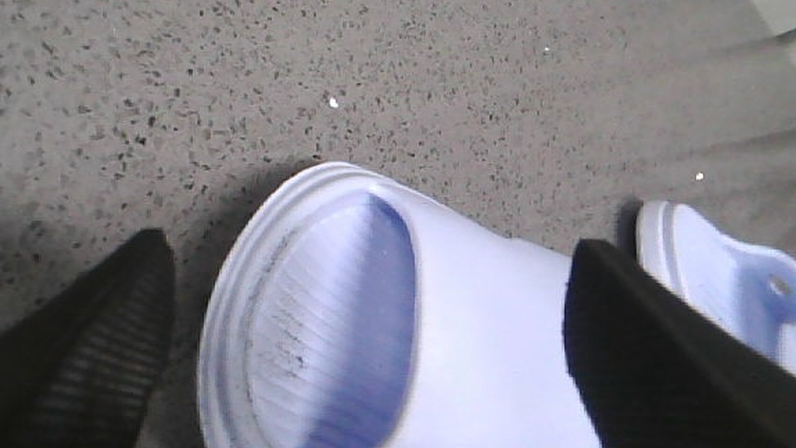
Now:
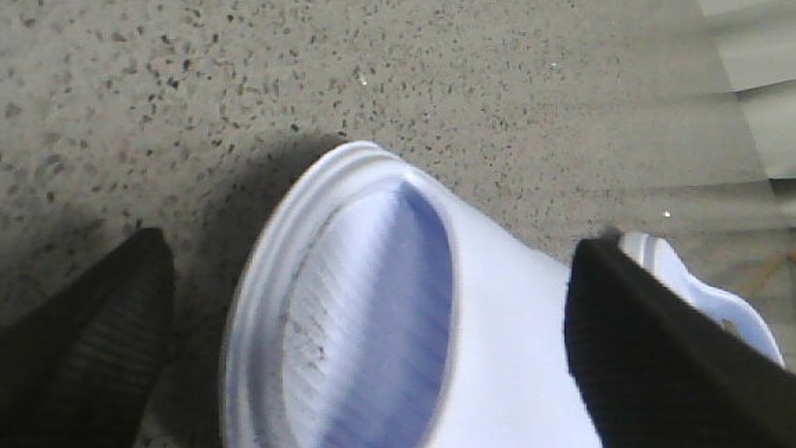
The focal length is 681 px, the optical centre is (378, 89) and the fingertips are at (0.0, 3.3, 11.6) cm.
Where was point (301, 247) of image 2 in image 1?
[255, 272]
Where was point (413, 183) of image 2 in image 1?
[379, 195]
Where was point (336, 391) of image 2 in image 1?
[321, 395]
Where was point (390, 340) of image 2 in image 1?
[378, 341]
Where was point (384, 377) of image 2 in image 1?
[375, 377]
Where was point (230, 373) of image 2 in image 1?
[202, 390]
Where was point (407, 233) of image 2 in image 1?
[386, 240]
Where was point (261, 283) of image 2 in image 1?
[222, 308]
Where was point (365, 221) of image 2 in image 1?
[337, 236]
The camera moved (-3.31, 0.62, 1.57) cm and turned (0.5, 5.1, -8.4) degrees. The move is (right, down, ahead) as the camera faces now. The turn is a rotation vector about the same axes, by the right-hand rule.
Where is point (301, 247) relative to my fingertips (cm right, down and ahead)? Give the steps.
Same point in image 1: (255, 272)
Lens distortion: small
Corrected for the turn = (255, 272) rotated by (-0.5, -5.1, 8.4) degrees = (164, 258)
Parallax in x = 164 - 301 = -137 px
Pixels from centre = 164 - 378 = -214 px
Depth = (focal length * move right - pixels from centre * move ahead) / parallax = (681 * (-3.31) - (-214) * 1.57) / (-137) = (-2254.11 - (-335.98)) / (-137) = -1918.13 / (-137) = 14.0 cm
Right of the camera = (x - centre x) * depth / focal length = (301 - 378) * 14.0 / 681 = -1.6 cm
Down from the camera = (y - centre y) * depth / focal length = (247 - 89) * 14.0 / 681 = 3.2 cm
Offset = (right, down, depth) - fingertips = (-1.6, 3.2, 14.0) - (0.0, 3.3, 11.6) = (-1.6, -0.1, 2.4) cm
Would the fingertips close on that exact spot? no
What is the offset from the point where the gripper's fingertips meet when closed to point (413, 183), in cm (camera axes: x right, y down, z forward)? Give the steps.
Same point in image 1: (379, 195)
Lens distortion: small
Corrected for the turn = (379, 195) rotated by (-0.5, -5.1, 8.4) degrees = (302, 196)
Parallax in x = 302 - 413 = -111 px
Pixels from centre = 302 - 378 = -76 px
Depth = (focal length * move right - pixels from centre * move ahead) / parallax = (681 * (-3.31) - (-76) * 1.57) / (-111) = (-2254.11 - (-119.32)) / (-111) = -2134.79 / (-111) = 19.2 cm
Right of the camera = (x - centre x) * depth / focal length = (413 - 378) * 19.2 / 681 = 1.0 cm
Down from the camera = (y - centre y) * depth / focal length = (183 - 89) * 19.2 / 681 = 2.7 cm
Offset = (right, down, depth) - fingertips = (1.0, 2.7, 19.2) - (0.0, 3.3, 11.6) = (1.0, -0.6, 7.6) cm
Would the fingertips close on that exact spot? no
